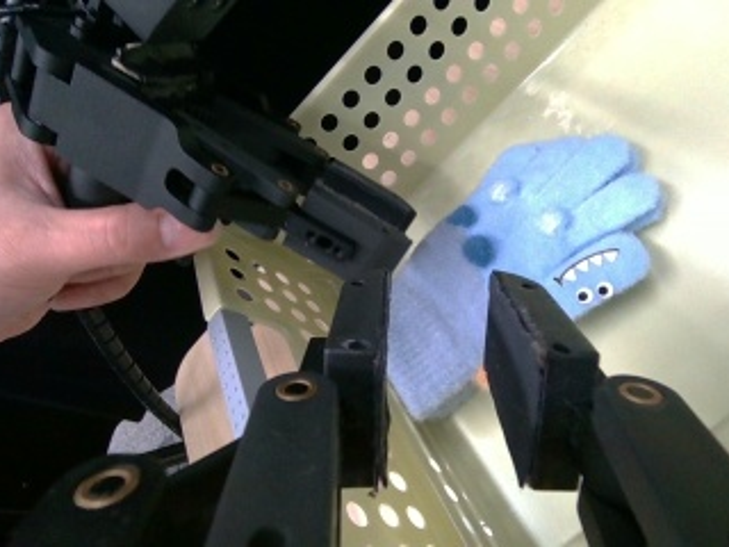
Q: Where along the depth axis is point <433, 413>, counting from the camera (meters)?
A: Depth: 0.191 meters.
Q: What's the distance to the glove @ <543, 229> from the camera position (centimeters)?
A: Close to 19.3 centimeters.
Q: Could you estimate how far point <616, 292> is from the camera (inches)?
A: Maybe 6.8 inches.
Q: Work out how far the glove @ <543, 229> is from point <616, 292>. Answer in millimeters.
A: 38 millimeters or so.
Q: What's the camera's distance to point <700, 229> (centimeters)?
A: Roughly 17.6 centimeters.
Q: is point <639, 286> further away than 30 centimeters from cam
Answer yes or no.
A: No.
